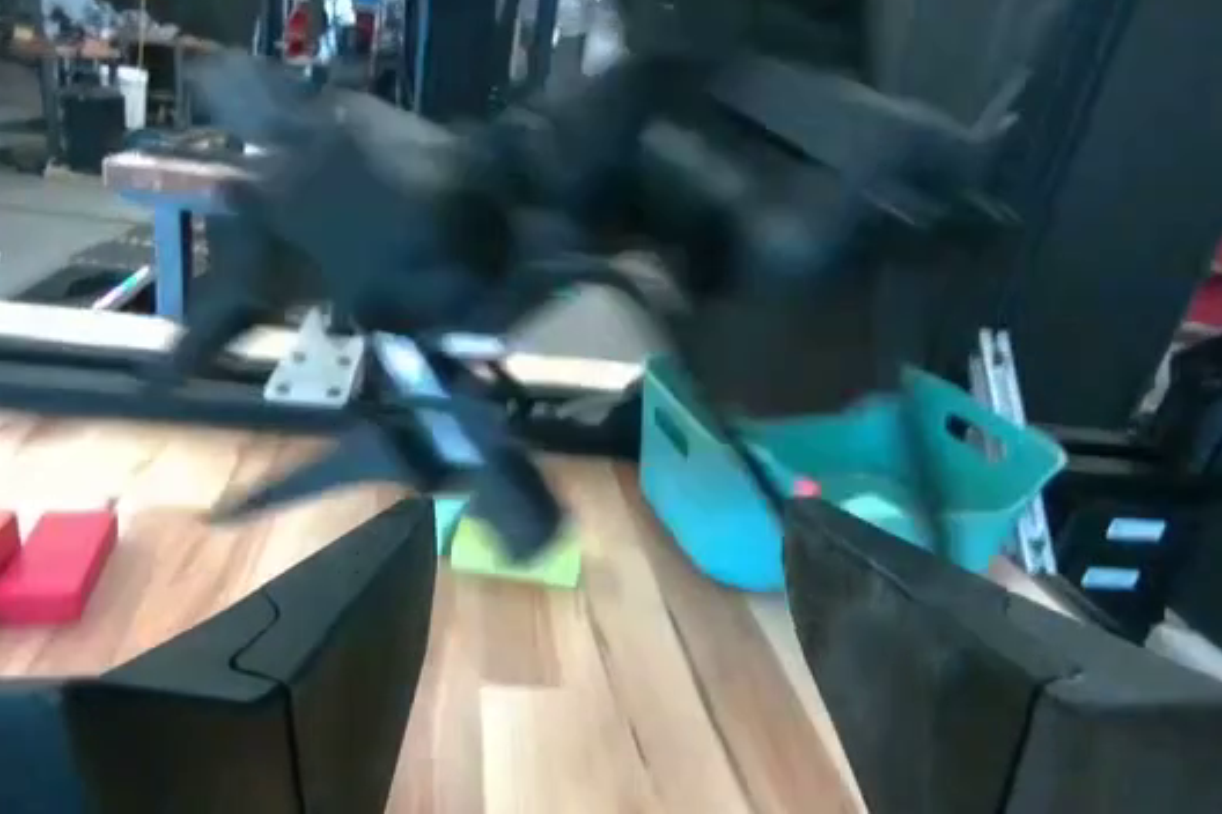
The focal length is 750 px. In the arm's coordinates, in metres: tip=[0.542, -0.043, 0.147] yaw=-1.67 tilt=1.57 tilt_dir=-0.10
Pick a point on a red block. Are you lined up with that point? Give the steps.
Red block: at (42, 586)
Where the gripper would land, going straight down: below the picture
Offset right in the picture ≈ -0.192 m
Offset up in the picture ≈ 0.148 m
Picture right, in the arm's axes = (cos(yaw), sin(yaw)) = (cos(-1.67), sin(-1.67)) = (-0.099, -0.995)
Picture up, in the arm's axes = (-sin(yaw), cos(yaw)) = (0.995, -0.099)
Move = offset right · picture right + offset up · picture up = -0.192 · (-0.099, -0.995) + 0.148 · (0.995, -0.099) = (0.166, 0.176) m
New position = tip + move = (0.542, -0.043) + (0.166, 0.176) = (0.708, 0.133) m
Distance to move = √(0.166² + 0.176²) = 0.242 m
Lined up (within 0.02 m)? 0.242 ≥ 0.02, so no
